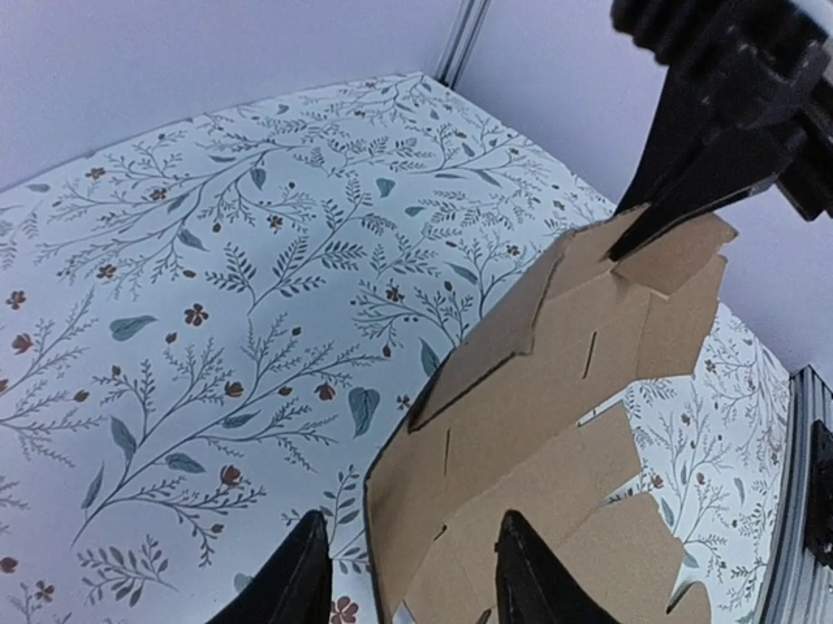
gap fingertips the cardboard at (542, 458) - 0.203 meters
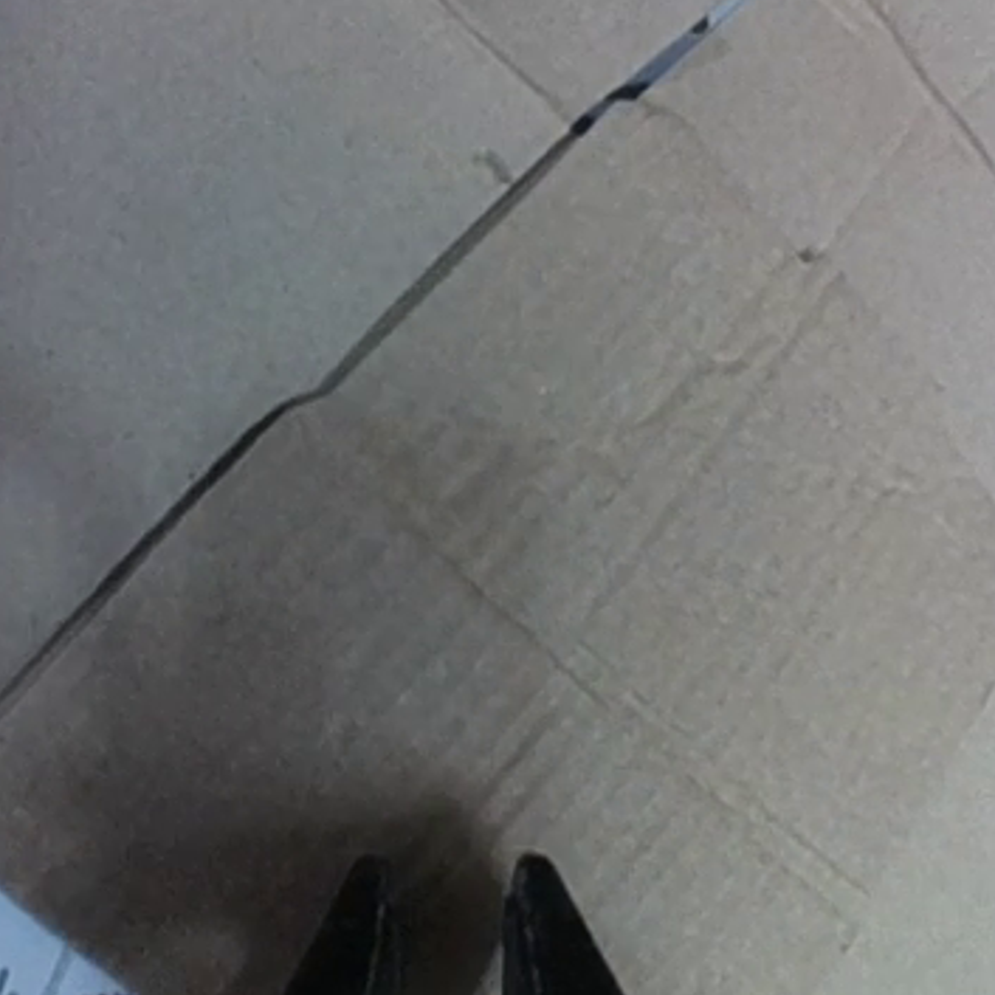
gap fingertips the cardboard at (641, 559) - 0.047 meters
